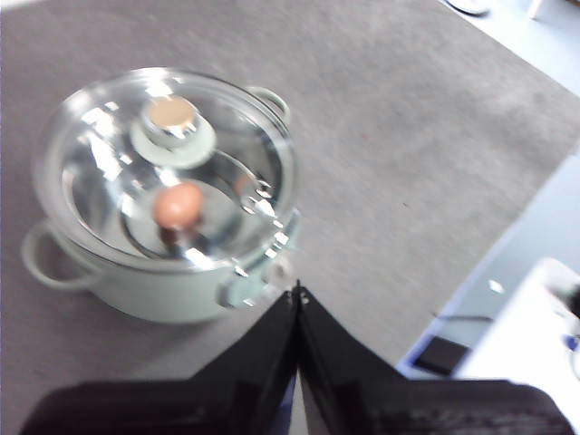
If told to leave out the wider object, which of the lid or the egg at x=178, y=204 would you keep? The egg.
Looking at a transparency of this image from the side where it reads correctly, is the lid to the left or right? Left.
